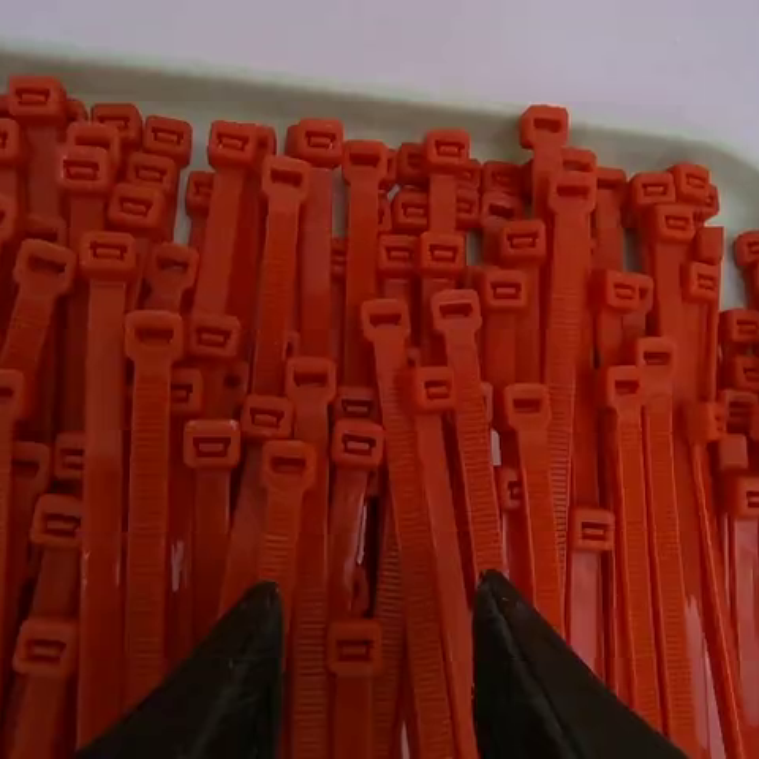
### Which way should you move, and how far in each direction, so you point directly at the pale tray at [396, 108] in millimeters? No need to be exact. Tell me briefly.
4mm to the right and 68mm up, then it's aligned.

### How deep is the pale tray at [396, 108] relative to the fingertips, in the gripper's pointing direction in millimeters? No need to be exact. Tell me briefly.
About 74mm along the axis.

